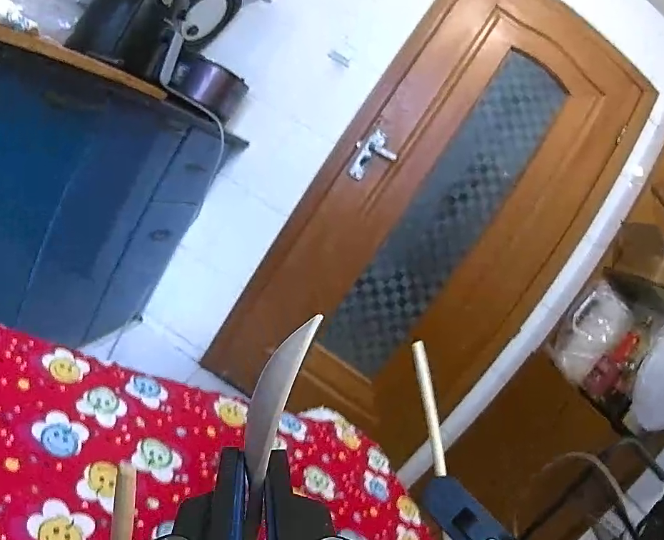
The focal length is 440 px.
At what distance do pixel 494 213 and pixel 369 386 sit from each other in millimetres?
744

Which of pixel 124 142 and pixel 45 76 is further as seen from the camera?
pixel 124 142

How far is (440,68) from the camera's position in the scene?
1.350 meters

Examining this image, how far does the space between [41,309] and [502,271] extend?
1.383 meters

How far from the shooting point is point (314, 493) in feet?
1.144

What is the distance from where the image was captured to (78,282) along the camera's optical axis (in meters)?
0.968

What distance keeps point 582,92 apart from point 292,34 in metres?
1.038

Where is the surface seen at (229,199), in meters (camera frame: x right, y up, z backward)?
(-0.345, 0.248, -1.484)

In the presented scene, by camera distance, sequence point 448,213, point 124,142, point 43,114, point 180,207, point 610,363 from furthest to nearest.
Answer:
point 448,213 > point 180,207 > point 610,363 > point 124,142 > point 43,114

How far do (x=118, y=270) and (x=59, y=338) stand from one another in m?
0.259

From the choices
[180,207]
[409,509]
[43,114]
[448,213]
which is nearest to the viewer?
[409,509]

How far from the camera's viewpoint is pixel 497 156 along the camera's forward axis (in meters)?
1.390

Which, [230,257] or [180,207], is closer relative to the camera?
[180,207]

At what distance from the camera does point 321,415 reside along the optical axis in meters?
0.510

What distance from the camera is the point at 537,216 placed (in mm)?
1406

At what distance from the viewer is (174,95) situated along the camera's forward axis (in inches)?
45.04

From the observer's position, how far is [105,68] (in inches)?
22.95

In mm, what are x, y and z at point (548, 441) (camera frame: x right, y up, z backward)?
(604, -426, -1026)

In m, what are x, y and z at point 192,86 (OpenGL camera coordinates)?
(-0.386, 0.558, -1.187)

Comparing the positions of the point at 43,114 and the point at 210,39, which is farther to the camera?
the point at 210,39

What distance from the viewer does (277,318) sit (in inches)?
59.15

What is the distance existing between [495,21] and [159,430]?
160.7 centimetres

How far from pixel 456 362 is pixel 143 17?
1417mm
